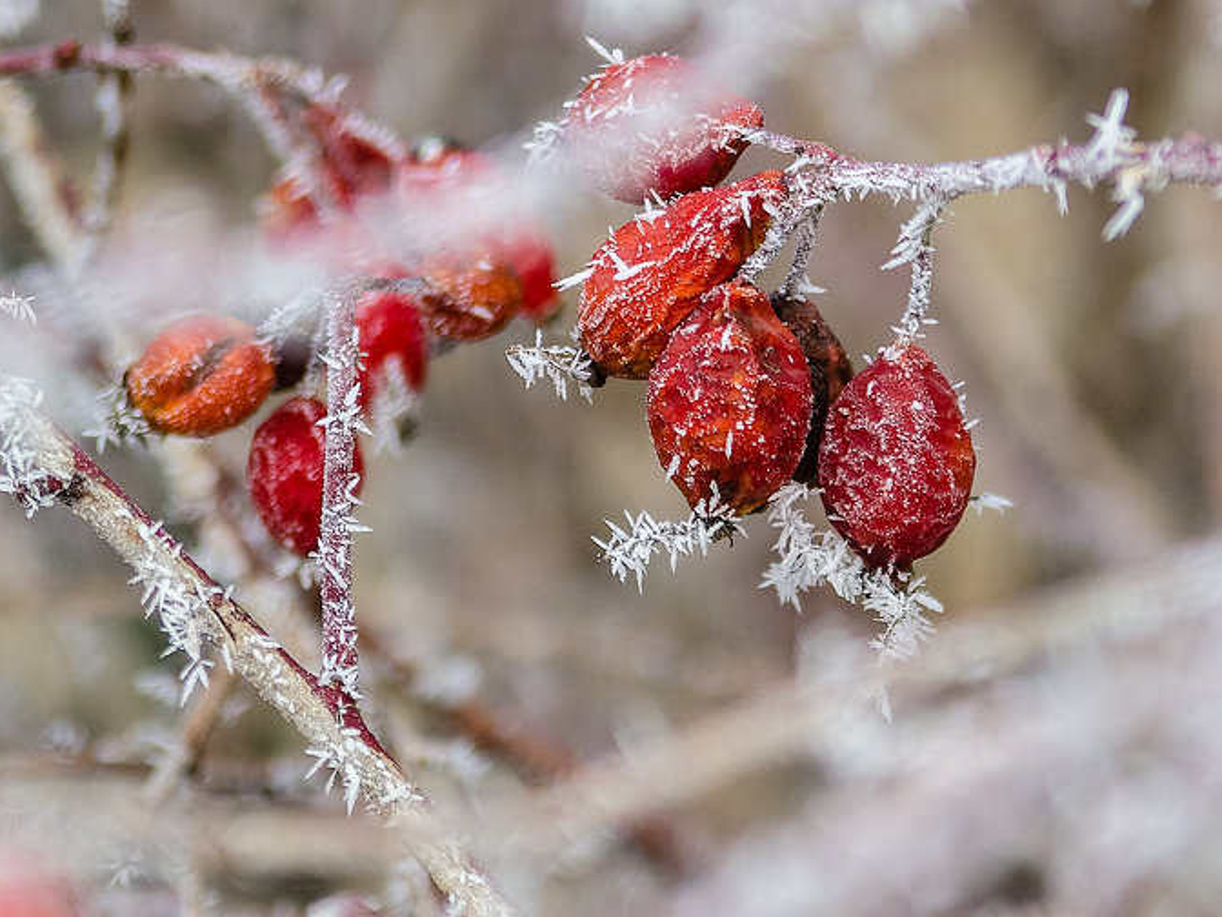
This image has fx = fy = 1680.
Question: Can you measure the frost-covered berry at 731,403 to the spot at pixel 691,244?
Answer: 1.0 cm

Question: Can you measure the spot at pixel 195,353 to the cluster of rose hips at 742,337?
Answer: 3.9 cm

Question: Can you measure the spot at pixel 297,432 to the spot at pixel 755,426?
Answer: 3.6 cm

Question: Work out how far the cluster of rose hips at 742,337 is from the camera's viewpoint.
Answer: 10.4 cm

